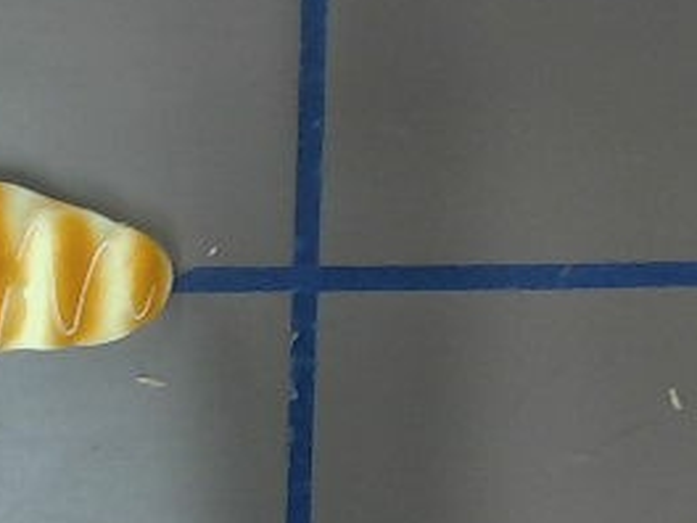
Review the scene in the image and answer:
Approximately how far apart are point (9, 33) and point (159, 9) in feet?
0.172

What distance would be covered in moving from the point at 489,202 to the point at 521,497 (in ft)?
0.380

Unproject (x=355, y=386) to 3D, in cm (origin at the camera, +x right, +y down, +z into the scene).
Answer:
(0.2, 4.7, 46.1)

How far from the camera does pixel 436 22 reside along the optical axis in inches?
17.34

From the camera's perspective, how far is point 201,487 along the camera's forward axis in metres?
0.459

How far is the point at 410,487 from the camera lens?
0.471 meters

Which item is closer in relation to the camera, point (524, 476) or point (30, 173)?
point (30, 173)

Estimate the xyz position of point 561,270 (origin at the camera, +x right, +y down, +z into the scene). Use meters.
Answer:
(0.078, 0.003, 0.464)

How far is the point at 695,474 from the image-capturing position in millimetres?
486

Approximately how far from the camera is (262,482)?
0.462m

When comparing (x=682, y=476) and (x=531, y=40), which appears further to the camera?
(x=682, y=476)

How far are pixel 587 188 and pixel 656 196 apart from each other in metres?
0.026

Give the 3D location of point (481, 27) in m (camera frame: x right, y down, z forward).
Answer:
(0.047, -0.083, 0.443)

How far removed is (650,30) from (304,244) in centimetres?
14.6

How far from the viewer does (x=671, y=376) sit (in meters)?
0.477

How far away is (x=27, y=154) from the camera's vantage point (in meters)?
0.428

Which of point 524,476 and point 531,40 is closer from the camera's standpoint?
point 531,40

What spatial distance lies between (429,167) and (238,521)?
15.0 cm

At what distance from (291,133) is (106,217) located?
7.2 cm

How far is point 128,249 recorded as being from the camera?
0.417 m

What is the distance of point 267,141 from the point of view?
440mm
